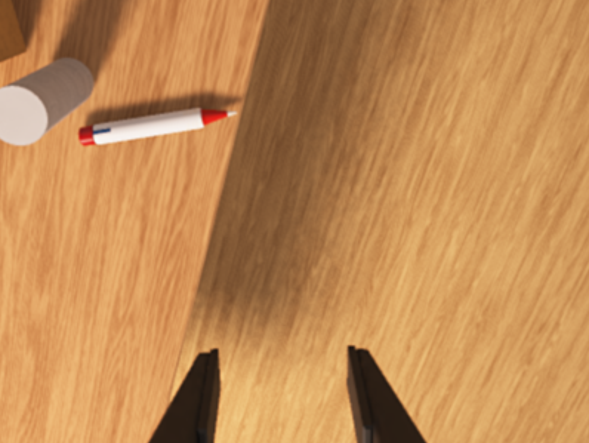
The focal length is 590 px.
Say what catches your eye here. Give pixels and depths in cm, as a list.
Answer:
- marker (150, 126): 36.7 cm
- cylinder (39, 101): 28.6 cm

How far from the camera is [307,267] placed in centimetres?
135.4

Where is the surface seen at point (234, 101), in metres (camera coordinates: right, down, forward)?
(-0.039, -0.077, 0.375)

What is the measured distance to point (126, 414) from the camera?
0.479 m

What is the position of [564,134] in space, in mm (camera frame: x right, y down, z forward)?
(564, -184, 1244)

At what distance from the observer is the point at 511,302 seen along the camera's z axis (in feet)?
4.643

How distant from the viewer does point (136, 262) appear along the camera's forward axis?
1.385 ft

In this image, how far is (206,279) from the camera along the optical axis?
1.357m

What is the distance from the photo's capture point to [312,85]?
1.177 m

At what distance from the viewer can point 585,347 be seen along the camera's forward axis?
1.477m

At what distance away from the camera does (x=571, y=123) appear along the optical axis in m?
1.235
